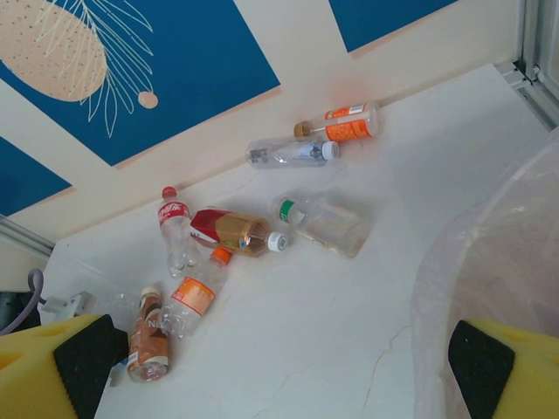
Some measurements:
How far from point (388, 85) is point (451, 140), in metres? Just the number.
0.159

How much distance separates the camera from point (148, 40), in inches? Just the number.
21.2

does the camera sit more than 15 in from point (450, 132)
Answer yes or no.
yes

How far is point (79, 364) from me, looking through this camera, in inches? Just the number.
3.1

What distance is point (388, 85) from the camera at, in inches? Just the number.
24.2

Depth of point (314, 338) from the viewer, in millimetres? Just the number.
458

